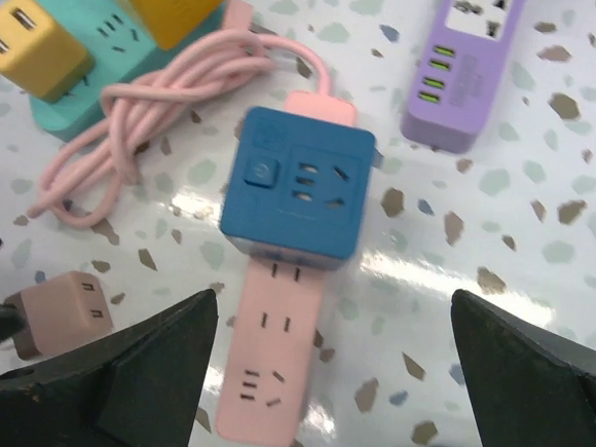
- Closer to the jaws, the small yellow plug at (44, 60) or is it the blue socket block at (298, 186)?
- The blue socket block
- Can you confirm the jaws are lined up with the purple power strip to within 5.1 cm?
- Nope
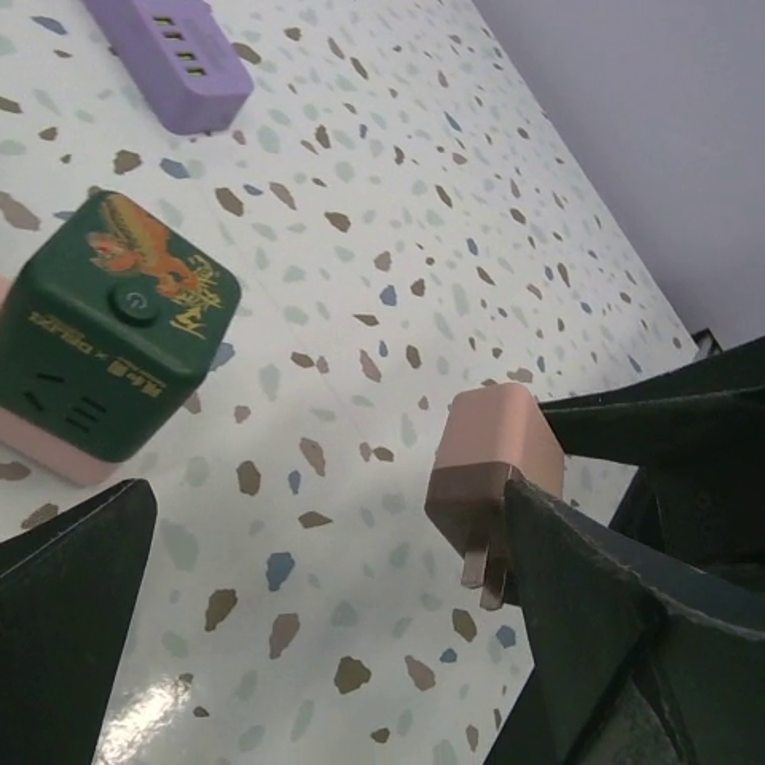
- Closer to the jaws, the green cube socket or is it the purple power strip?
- The green cube socket
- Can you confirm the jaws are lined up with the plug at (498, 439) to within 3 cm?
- Nope
